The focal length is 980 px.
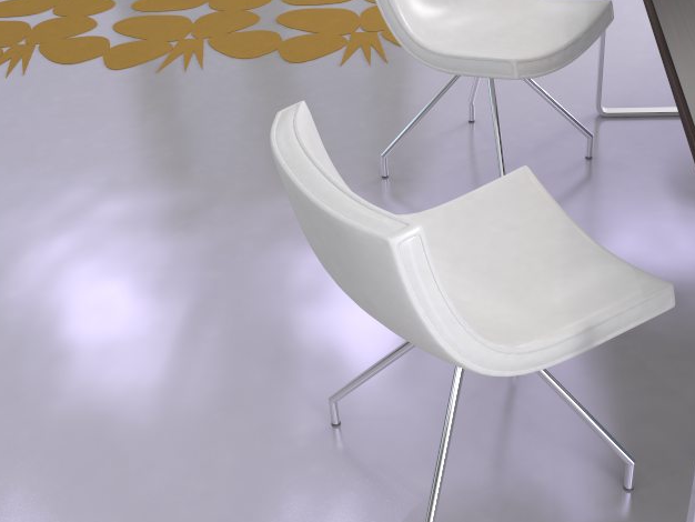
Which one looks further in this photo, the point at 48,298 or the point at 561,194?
the point at 561,194

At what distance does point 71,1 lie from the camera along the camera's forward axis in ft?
15.9

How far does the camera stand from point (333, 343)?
2501 millimetres

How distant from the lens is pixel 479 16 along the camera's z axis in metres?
2.99

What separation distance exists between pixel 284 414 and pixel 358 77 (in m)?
1.88

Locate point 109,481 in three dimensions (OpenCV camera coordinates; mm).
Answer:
(-524, 485, 2175)

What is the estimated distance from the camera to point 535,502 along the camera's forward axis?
2014mm

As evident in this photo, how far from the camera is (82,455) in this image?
2.25m

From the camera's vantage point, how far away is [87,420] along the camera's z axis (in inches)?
92.4

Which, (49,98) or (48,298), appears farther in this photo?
(49,98)

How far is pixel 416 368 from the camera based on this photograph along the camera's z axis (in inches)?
94.3

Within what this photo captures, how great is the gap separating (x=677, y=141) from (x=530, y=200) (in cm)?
138

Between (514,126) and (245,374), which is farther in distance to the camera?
(514,126)

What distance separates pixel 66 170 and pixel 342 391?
65.5 inches

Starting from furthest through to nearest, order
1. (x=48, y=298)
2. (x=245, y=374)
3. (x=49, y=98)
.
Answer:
(x=49, y=98), (x=48, y=298), (x=245, y=374)

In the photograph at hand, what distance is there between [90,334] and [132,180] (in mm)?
824

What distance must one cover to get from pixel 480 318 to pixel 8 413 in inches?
49.3

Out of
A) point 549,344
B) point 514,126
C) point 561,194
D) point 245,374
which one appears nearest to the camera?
point 549,344

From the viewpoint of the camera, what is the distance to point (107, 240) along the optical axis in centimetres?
301

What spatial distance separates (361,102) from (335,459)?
180 cm

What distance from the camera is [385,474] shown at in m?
2.12

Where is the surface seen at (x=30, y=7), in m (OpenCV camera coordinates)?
(-1.53, -1.22, 4.82)

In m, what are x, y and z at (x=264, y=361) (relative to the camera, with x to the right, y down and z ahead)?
(-0.21, 0.25, 2.47)
